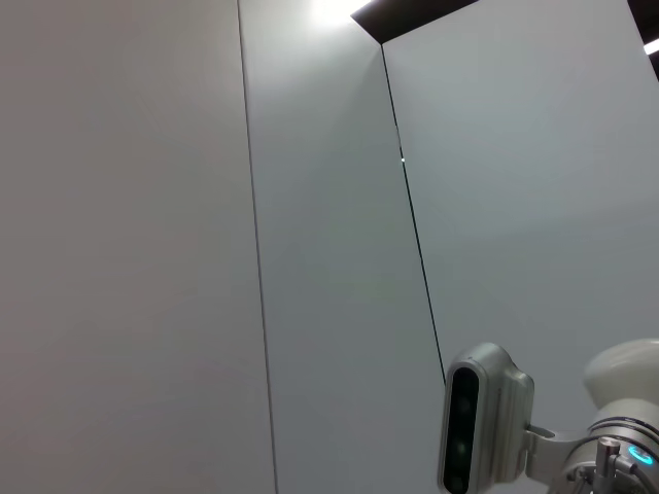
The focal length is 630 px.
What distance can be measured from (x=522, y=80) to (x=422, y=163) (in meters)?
0.21

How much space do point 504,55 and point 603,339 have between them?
0.50 metres

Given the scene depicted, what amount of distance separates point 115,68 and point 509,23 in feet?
2.40

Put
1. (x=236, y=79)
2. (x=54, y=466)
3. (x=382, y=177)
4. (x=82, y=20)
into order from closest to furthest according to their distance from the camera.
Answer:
(x=54, y=466)
(x=82, y=20)
(x=236, y=79)
(x=382, y=177)

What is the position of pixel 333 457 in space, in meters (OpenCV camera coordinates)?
(0.012, 0.250, 0.758)

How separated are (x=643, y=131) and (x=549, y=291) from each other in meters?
0.27

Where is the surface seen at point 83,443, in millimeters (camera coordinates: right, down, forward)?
(-186, 151, 494)

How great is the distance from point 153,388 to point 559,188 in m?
0.69

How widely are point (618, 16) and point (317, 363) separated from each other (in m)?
0.71

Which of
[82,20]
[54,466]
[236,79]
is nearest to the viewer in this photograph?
[54,466]

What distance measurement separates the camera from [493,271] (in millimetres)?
1008

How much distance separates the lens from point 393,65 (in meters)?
1.23

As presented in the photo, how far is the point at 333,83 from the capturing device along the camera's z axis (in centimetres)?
103.6

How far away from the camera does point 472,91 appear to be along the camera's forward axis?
3.612 ft

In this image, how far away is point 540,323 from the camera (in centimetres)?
94.7

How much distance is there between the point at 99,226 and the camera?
562 millimetres

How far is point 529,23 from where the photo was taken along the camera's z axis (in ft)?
3.50

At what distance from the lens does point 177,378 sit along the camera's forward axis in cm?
59.0

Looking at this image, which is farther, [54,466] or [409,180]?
[409,180]

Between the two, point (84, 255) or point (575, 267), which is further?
point (575, 267)

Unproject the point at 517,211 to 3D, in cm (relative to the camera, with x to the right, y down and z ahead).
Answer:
(31.0, -6.1, 100.5)

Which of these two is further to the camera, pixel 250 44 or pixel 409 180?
pixel 409 180

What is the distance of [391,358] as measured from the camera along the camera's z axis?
37.26 inches
